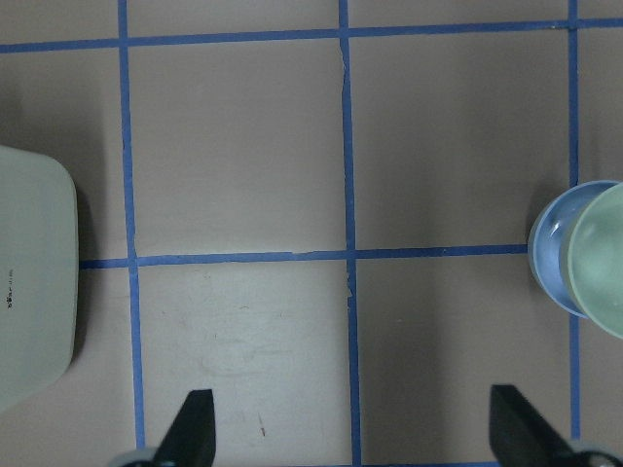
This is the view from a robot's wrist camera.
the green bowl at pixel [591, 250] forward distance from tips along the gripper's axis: 12in
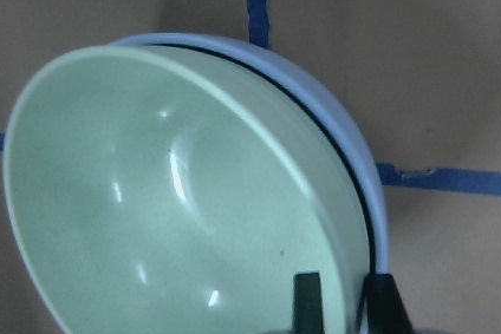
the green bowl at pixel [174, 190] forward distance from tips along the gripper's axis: 3in
